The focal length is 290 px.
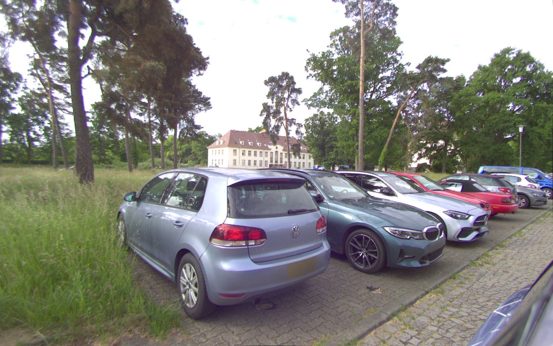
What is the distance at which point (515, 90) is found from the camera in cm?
5600

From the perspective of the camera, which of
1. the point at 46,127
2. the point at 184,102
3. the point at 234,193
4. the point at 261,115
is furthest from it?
the point at 46,127

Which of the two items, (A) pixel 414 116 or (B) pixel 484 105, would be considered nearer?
(A) pixel 414 116

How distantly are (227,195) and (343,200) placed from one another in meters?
2.50

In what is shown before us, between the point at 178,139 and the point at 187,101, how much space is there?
4242cm

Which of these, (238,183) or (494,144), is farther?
(494,144)

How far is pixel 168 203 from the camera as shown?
3.49 metres

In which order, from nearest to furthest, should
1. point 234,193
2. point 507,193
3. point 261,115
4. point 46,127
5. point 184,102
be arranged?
1. point 234,193
2. point 184,102
3. point 507,193
4. point 261,115
5. point 46,127

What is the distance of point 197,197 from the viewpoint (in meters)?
3.19

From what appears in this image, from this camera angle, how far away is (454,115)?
179ft

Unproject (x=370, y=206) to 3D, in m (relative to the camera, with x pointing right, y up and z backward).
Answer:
(1.57, -0.57, -4.58)

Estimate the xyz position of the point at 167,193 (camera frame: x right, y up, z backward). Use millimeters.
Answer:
(-1357, -297, -3696)

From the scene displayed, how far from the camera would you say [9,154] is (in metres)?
75.2

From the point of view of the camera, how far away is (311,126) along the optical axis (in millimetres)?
76949

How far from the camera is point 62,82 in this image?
18.4 feet

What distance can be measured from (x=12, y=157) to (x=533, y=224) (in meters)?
102

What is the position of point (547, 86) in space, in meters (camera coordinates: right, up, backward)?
(51.37, 14.97, -53.56)

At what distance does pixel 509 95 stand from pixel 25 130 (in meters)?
113

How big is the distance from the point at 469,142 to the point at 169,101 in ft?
202

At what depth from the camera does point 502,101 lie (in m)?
60.2

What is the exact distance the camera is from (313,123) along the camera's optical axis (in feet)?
254

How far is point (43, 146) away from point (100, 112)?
9136 centimetres

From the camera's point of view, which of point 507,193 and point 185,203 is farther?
point 507,193
